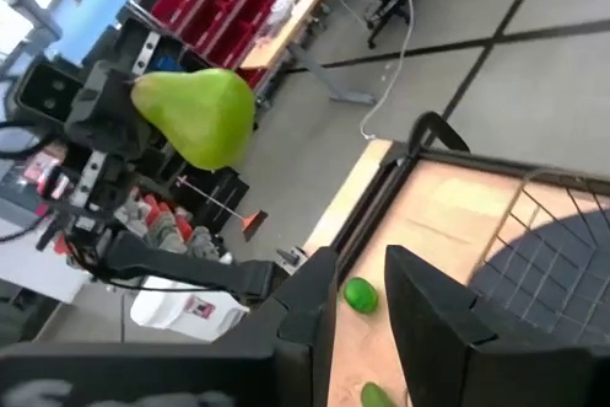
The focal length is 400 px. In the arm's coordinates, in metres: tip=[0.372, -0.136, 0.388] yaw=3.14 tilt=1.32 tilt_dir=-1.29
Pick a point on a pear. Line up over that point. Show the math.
Pear: at (198, 105)
Where the gripper would land: below the picture
Offset right in the picture ≈ -0.102 m
Offset up in the picture ≈ 0.174 m
Picture right, in the arm's axes = (cos(yaw), sin(yaw)) = (cos(3.14), sin(3.14)) = (-1.000, 0.002)
Picture up, in the arm's axes = (-sin(yaw), cos(yaw)) = (-0.002, -1.000)
Move = offset right * picture right + offset up * picture up = -0.102 * (-1.000, 0.002) + 0.174 * (-0.002, -1.000) = (0.102, -0.174) m
Goal = tip + move = (0.372, -0.136) + (0.102, -0.174) = (0.474, -0.310) m
Length of the move = sqrt(0.102^2 + (-0.174)^2) = 0.202 m
Lined up before moving (within 0.02 m)? 0.202 >= 0.02, so no
